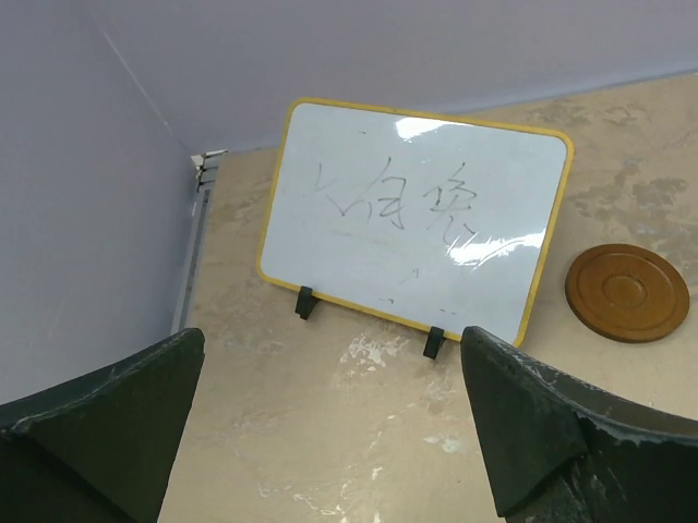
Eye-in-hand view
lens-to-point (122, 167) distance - 20.6 inches.
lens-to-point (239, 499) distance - 15.8 inches.
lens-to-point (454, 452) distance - 15.2 inches.
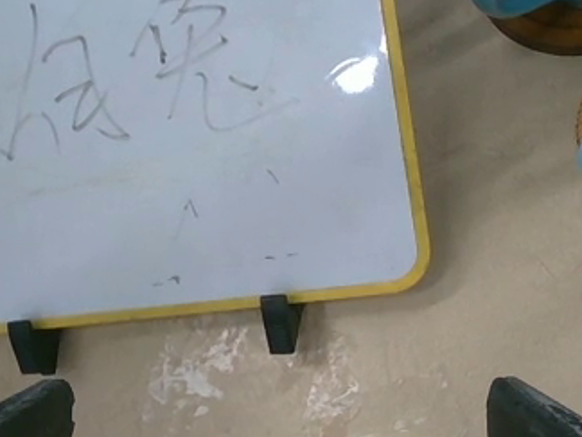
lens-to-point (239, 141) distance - 13.2 inches.
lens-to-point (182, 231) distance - 13.9 inches.
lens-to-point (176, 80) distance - 13.2 inches.
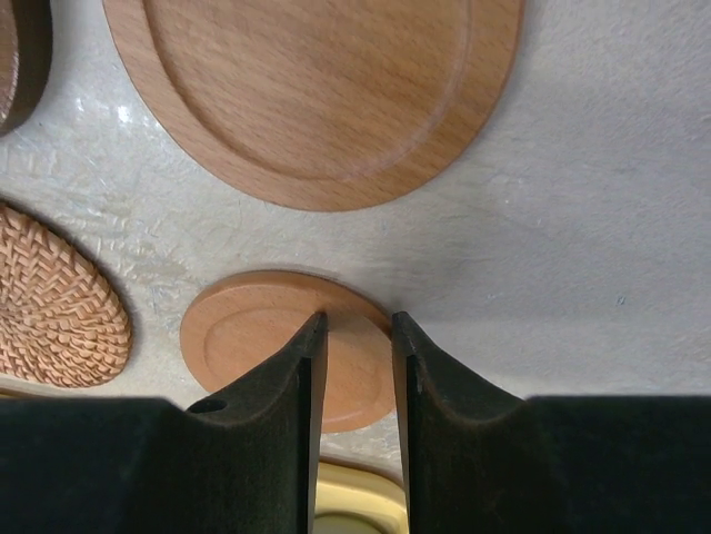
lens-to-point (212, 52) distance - 3.9 inches.
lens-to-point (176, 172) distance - 5.0 inches.
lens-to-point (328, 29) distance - 3.6 inches.
